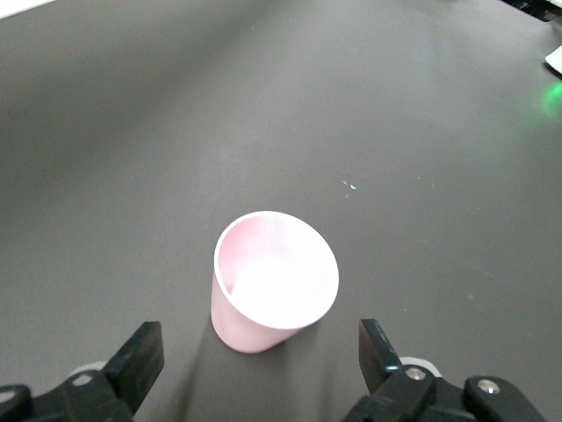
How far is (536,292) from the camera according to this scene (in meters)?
0.374

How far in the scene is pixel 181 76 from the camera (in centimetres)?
41.1

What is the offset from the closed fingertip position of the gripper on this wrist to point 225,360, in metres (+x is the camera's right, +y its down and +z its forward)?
(-0.030, 0.038, 0.068)

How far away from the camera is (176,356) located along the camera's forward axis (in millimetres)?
224

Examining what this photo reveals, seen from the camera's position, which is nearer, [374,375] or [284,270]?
[374,375]

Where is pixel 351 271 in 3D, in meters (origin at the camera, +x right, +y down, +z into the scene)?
(0.062, 0.052, 0.313)

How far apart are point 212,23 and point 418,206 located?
0.407 m

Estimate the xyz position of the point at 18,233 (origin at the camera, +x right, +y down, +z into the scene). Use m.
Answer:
(-0.189, 0.013, 0.240)

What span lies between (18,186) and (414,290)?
347 mm

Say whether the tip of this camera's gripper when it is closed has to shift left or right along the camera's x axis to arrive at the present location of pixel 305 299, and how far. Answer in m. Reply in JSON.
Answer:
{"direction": "right", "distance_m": 0.025}

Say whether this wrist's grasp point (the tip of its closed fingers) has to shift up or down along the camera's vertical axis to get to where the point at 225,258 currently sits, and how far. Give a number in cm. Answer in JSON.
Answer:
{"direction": "up", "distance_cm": 3.5}

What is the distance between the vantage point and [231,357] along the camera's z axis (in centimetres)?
23.4

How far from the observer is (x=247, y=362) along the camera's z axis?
0.235 meters

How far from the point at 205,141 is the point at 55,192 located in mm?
145

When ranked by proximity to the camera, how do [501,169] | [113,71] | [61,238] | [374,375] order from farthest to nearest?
[501,169] → [113,71] → [61,238] → [374,375]

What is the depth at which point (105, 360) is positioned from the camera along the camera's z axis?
0.210 metres

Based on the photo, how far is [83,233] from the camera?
255 millimetres

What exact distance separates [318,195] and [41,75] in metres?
0.306

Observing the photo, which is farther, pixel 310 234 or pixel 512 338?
pixel 512 338

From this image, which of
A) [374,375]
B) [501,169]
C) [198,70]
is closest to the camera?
[374,375]

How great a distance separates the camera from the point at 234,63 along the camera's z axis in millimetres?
466

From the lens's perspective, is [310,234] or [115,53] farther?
[115,53]

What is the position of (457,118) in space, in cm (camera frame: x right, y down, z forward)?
(29.9, -16.6, 58.3)

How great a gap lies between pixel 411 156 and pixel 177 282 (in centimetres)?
35.3

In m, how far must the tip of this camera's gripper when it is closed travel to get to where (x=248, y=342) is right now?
0.050

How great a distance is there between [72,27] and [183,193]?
0.916 feet

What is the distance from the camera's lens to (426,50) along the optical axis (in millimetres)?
745
